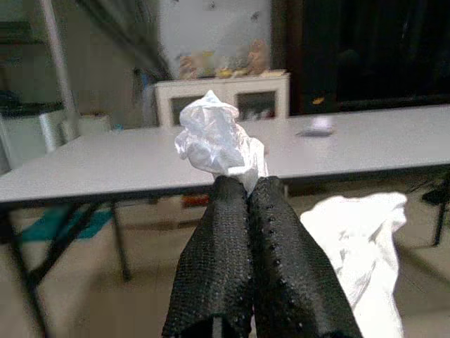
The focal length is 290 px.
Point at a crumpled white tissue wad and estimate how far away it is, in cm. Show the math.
Location: (214, 139)
Opposite edges: (180, 113), (267, 175)
Span in pixels = √((267 − 180)² + (175 − 113)²) = 107 px
Real span ≈ 4.0 cm
Distance = focal length × real span ÷ span in pixels = 290 × 4.0 ÷ 107 = 10.8 cm
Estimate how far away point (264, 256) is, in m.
0.062
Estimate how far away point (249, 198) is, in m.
0.087
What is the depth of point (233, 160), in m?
0.096
